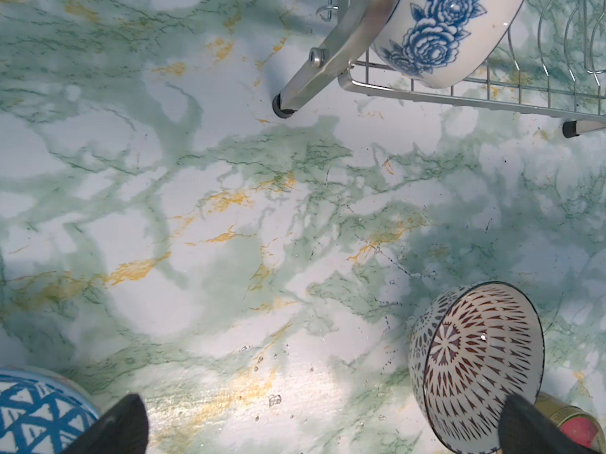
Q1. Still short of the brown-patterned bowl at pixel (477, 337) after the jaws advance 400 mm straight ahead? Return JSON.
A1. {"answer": false}

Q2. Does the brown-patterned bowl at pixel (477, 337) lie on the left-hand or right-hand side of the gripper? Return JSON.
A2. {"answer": "right"}

